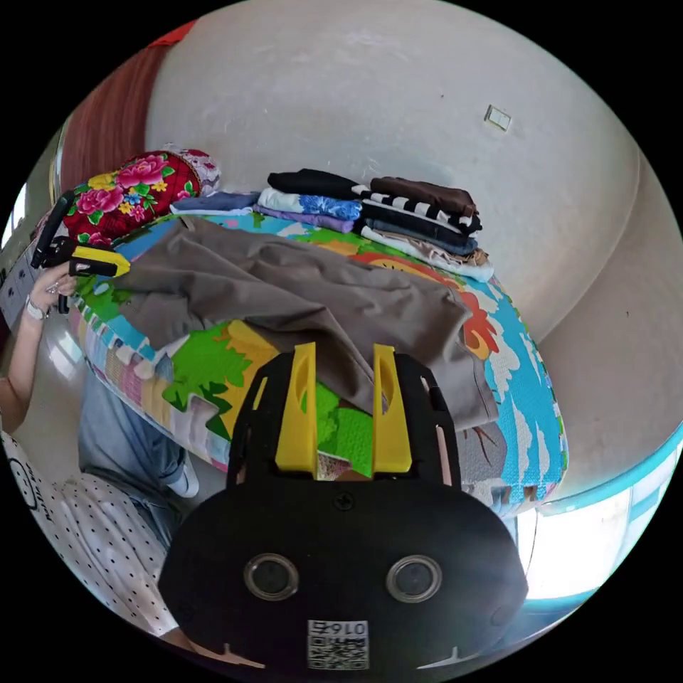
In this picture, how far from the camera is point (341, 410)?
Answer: 0.296 m
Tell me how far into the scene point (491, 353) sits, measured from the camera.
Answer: 0.451 m
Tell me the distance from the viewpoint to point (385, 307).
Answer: 0.452 m
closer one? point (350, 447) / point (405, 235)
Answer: point (350, 447)
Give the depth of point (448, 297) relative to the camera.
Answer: 0.516 m
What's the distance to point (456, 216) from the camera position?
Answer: 0.601 m
